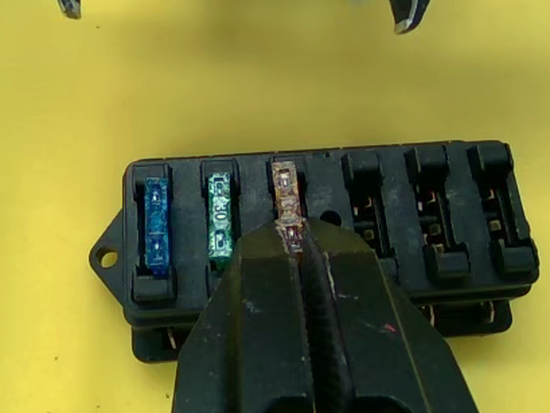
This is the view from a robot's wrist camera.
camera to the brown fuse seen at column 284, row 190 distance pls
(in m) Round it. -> 0.12
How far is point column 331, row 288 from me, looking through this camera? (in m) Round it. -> 0.07
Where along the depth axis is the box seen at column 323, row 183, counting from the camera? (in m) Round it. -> 0.12
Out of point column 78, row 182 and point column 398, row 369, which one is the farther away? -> point column 78, row 182
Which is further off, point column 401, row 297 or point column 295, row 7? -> point column 295, row 7
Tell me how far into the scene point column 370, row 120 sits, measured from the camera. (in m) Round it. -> 0.16
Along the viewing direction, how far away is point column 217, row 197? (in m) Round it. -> 0.12
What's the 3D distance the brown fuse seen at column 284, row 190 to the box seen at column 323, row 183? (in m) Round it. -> 0.01
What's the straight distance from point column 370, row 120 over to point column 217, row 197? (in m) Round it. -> 0.06
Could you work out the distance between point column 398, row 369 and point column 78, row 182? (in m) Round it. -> 0.11
